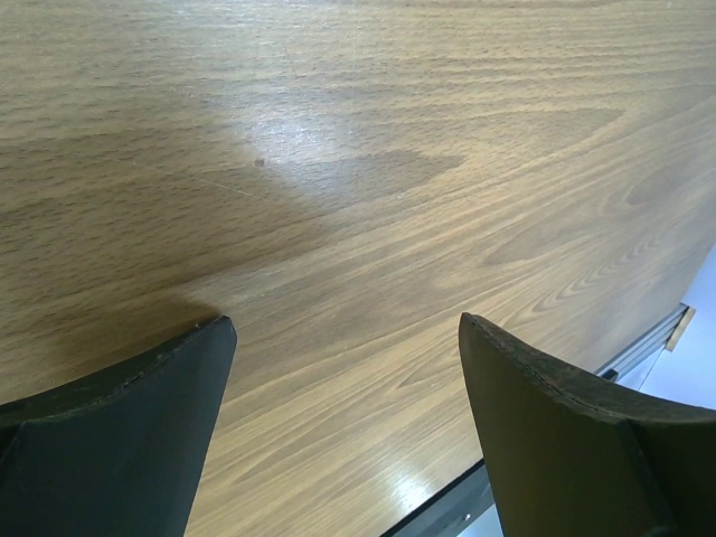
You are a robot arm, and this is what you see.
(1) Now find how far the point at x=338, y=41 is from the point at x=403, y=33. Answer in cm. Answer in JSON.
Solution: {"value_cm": 2.5}
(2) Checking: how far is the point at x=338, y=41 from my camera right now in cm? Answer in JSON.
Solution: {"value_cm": 12.5}
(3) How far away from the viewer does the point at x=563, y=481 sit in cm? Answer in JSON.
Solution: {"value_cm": 7.6}
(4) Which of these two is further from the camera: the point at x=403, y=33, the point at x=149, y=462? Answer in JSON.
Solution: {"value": "point at x=403, y=33"}
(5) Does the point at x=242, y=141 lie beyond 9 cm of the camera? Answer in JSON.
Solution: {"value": true}
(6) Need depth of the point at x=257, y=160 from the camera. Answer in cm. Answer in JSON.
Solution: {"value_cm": 12.9}
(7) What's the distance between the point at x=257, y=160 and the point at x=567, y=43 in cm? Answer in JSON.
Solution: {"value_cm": 15.0}
